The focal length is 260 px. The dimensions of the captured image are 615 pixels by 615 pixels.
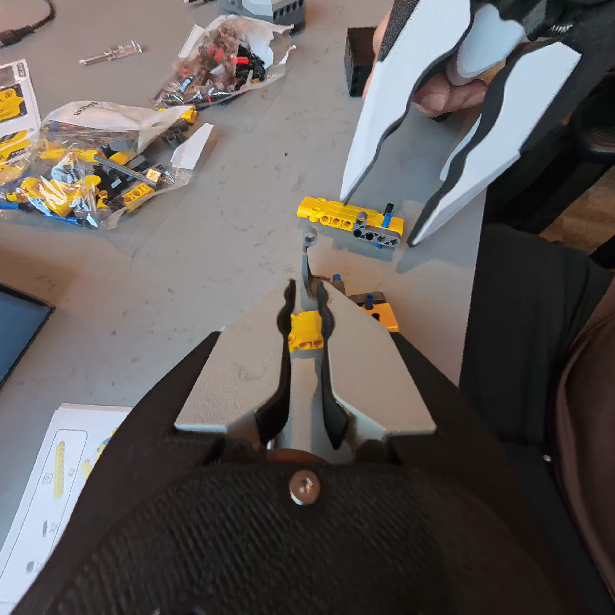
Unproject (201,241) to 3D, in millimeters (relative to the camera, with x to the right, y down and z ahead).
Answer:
(-77, -49, 189)

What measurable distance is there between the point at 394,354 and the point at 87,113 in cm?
27.8

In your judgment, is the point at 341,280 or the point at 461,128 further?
the point at 461,128

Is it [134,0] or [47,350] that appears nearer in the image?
[47,350]

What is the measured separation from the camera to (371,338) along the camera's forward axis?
9.2 cm

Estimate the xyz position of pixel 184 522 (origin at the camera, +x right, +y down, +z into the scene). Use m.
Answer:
(-0.022, 0.038, 0.045)

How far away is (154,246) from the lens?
7.39 inches

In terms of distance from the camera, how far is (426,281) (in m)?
0.175

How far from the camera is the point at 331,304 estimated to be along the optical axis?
0.110 m

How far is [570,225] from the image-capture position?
0.991m

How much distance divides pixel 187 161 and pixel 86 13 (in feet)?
0.941

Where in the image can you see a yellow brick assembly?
[306,329]

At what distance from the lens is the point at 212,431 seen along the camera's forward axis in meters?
0.063

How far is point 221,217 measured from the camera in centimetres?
19.6

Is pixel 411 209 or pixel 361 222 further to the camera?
pixel 411 209

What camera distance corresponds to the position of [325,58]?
0.261 m

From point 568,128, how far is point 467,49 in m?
0.189

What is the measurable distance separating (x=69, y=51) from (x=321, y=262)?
0.364m

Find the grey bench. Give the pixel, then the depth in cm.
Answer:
(199,266), 18.2 cm
